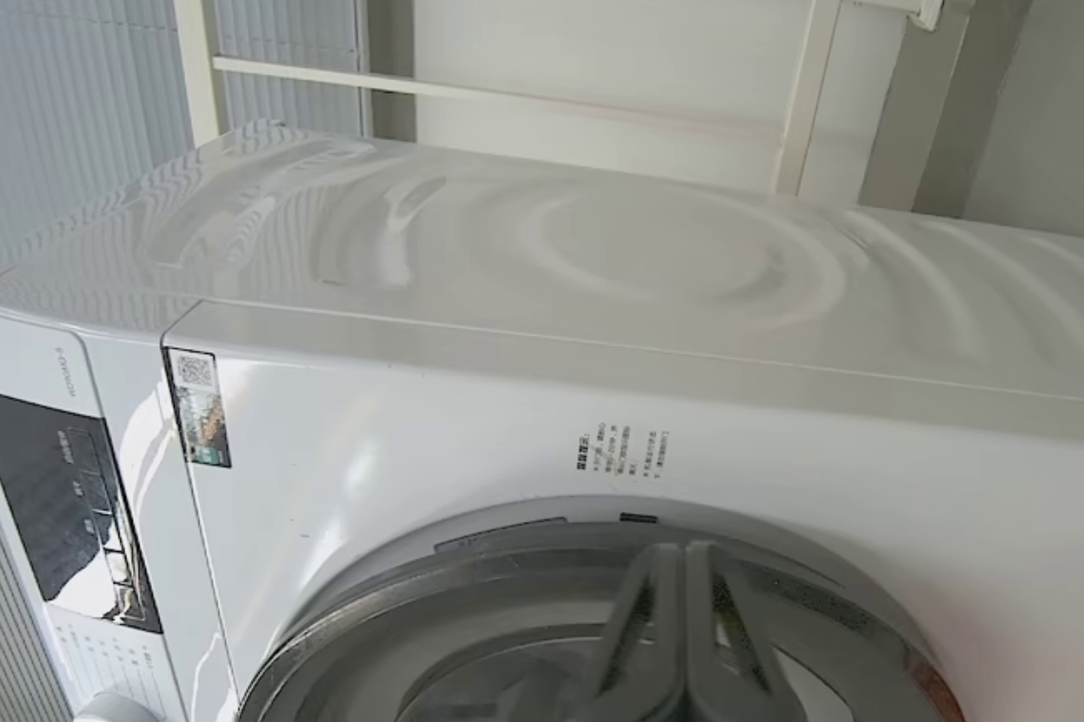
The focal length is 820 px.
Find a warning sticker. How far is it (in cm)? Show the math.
Position in the image: (618, 448)
Edge pixels: (577, 444), (666, 456)
Size in pixels = √((666 - 577)² + (456 - 444)²) = 90 px
Actual size ≈ 4.7 cm
Distance from the camera = focal length · actual size / size in pixels = 820 · 4.7 / 90 = 42.8 cm
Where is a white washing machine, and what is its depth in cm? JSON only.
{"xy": [373, 373], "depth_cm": 40.9}
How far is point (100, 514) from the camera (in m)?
0.46
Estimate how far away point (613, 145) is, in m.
1.22
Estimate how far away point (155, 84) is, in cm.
114.3
